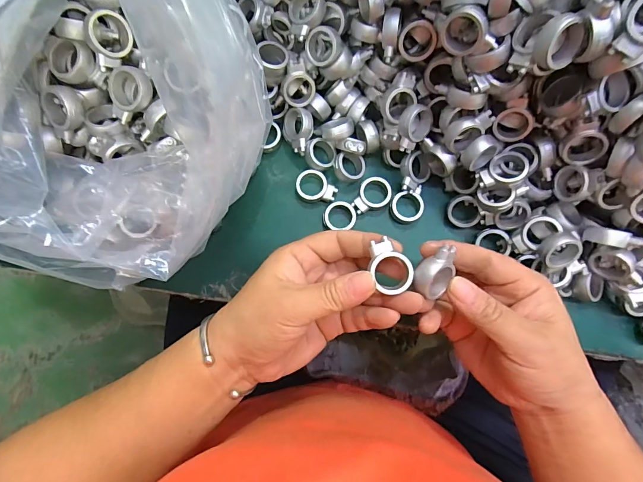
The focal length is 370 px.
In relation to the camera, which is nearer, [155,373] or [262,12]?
[155,373]

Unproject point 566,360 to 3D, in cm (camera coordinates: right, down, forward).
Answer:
(13.7, 6.7, 21.1)

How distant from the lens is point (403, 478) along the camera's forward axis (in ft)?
0.676

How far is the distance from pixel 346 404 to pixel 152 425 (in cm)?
15.9

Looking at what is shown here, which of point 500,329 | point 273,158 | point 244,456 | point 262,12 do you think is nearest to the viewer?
point 244,456

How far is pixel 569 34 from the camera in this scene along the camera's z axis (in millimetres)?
212

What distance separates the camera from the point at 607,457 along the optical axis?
223 mm

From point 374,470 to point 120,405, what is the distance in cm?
15.5

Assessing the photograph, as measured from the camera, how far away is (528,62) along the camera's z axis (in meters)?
0.217

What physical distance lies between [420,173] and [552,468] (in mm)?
227

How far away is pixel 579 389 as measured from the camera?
0.220 m

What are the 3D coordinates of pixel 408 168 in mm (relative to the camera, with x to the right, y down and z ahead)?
(68, -57, 292)

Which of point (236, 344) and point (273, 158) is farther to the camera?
point (273, 158)

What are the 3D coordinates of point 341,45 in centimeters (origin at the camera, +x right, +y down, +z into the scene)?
(1.4, -14.1, 26.5)

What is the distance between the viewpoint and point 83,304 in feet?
3.266

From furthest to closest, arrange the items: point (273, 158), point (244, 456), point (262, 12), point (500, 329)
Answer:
point (273, 158) > point (262, 12) > point (500, 329) > point (244, 456)

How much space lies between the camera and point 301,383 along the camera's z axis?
388mm

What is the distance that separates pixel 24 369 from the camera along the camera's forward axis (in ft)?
3.293

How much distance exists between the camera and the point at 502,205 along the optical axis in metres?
0.271

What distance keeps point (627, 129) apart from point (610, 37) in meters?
0.067

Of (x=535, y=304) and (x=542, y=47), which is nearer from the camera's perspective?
(x=542, y=47)

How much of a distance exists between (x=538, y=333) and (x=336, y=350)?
34.6 centimetres

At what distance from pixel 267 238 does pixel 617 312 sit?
0.286 m
